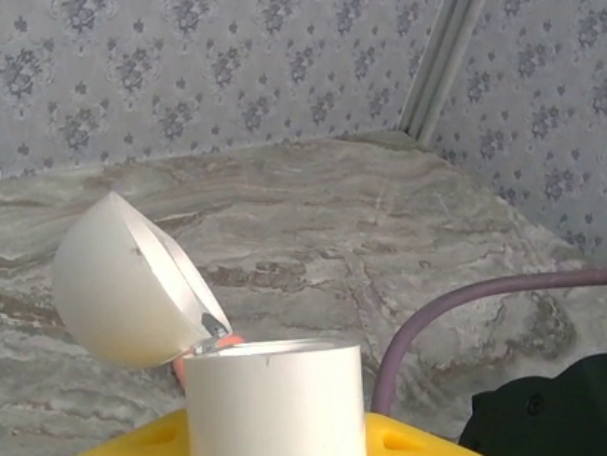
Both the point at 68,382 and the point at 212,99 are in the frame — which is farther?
the point at 212,99

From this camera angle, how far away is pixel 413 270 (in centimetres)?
61.0

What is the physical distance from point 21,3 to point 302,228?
34.8cm

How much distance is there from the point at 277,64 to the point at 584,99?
404 millimetres

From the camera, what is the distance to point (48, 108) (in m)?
0.580

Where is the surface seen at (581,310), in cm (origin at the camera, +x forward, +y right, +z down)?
(63.0, 29.2, 8.7)

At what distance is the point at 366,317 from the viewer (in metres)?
0.528

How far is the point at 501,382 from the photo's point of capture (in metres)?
0.504

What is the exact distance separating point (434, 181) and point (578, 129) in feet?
0.656

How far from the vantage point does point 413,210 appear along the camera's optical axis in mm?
715

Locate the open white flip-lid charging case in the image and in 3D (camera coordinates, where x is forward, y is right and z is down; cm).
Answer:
(273, 444), at (6.1, -0.3, 2.3)

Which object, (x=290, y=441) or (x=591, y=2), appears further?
(x=591, y=2)

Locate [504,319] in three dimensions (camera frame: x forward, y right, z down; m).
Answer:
(0.580, 0.195, 0.089)

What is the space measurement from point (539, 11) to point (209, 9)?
1.512 feet

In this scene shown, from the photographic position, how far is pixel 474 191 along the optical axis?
2.639ft

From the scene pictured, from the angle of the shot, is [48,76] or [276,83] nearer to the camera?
[48,76]

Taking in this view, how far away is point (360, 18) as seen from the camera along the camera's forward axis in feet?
2.550

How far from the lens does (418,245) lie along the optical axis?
655mm
